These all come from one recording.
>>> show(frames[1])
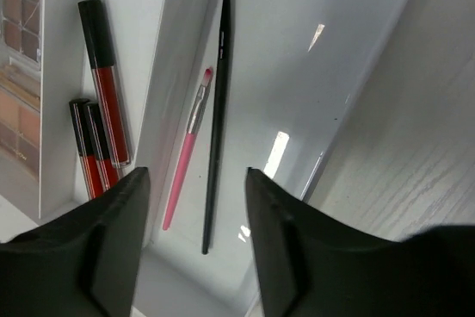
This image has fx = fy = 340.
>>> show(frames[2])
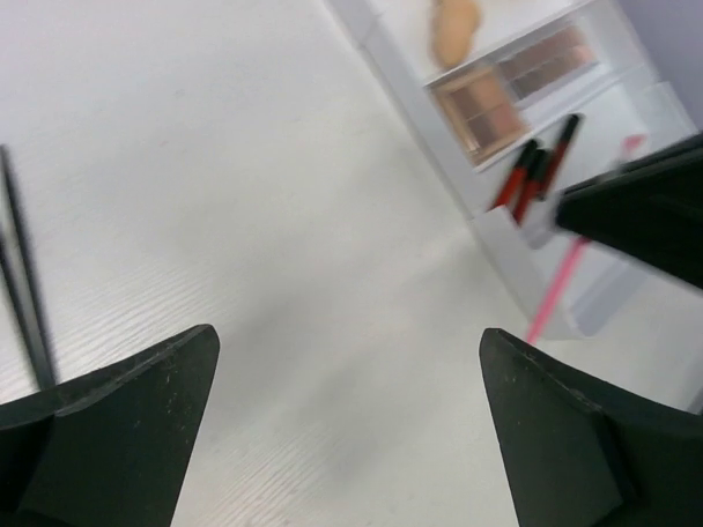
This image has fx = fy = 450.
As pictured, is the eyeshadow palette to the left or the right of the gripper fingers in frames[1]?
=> left
